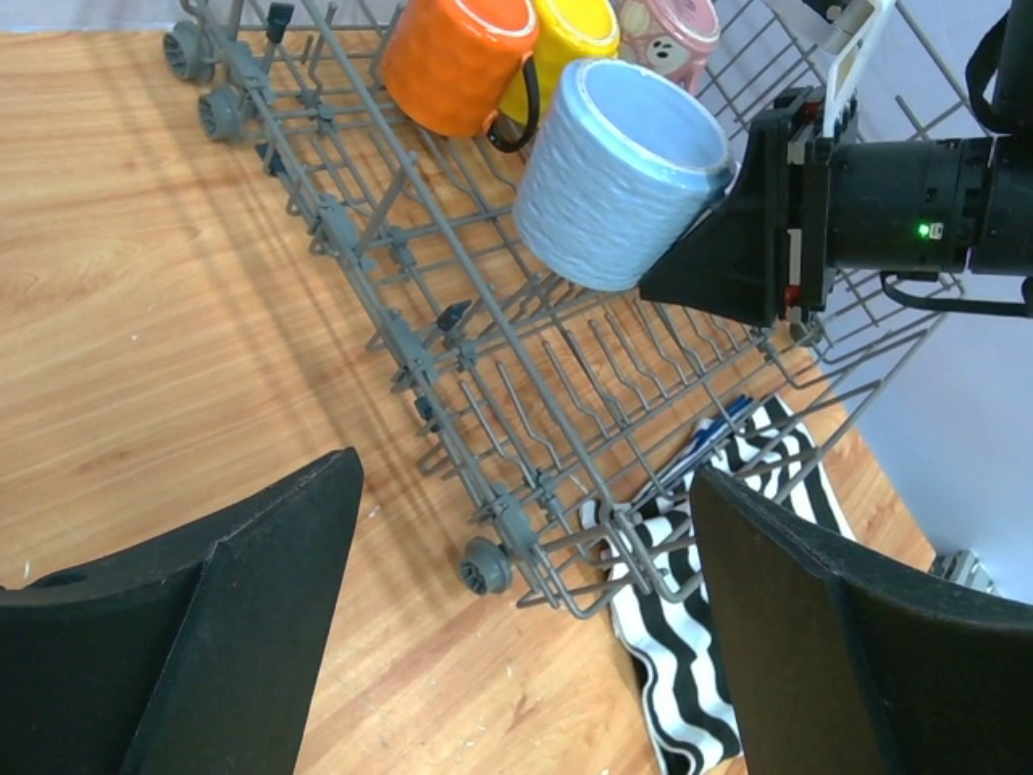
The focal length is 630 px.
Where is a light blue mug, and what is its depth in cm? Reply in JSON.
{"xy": [630, 162], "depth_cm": 28.7}
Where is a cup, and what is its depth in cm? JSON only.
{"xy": [454, 57], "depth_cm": 40.5}
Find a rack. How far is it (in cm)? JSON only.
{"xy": [583, 380], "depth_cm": 50.3}
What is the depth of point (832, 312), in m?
0.681
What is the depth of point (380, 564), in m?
0.367
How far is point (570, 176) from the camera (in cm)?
30.8
